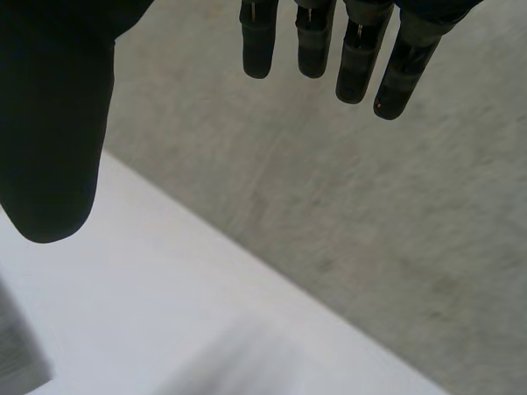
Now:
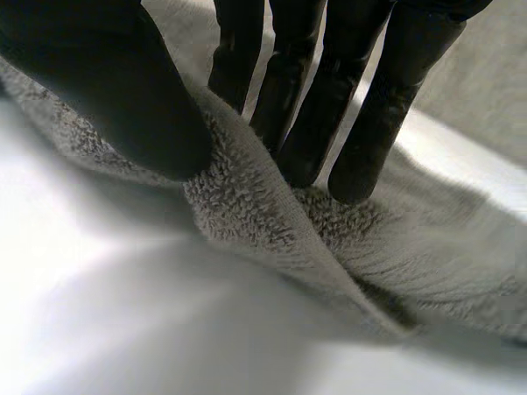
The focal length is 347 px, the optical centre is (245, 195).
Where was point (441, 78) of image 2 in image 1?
[245, 216]
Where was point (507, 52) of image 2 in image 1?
[285, 203]
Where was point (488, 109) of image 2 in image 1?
[278, 243]
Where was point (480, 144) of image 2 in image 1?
[275, 270]
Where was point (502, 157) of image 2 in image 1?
[290, 282]
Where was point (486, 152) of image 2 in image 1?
[278, 280]
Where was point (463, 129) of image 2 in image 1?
[264, 257]
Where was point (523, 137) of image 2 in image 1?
[302, 267]
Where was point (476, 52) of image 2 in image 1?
[266, 199]
